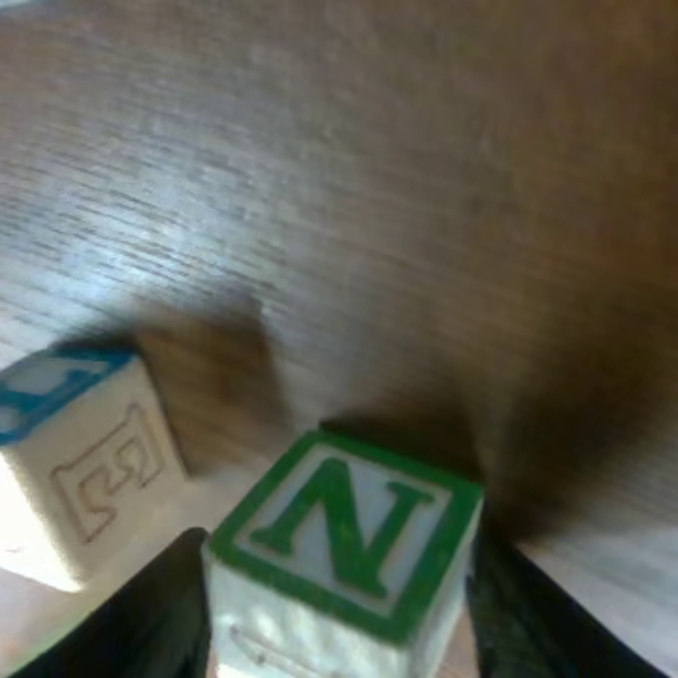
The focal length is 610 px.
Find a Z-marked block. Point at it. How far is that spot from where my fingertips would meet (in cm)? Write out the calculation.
Where the fingertips would meet: pixel (341, 561), depth ~ 9.5 cm
Z-marked block: pixel (338, 556), depth ~ 8.3 cm
Forward = object depth - fingertip depth = 8.3 - 9.5 = -1.2 cm
Right of the fingertips ~ 0.0 cm
Down from the fingertips ~ -0.5 cm
Straight-line distance = sqrt(forward**2 + right**2 + down**2) = sqrt((-1.2)**2 + 0.0**2 + (-0.5)**2) = 1.3 cm
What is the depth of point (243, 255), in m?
0.092
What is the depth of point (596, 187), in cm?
6.5
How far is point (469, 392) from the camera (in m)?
0.084
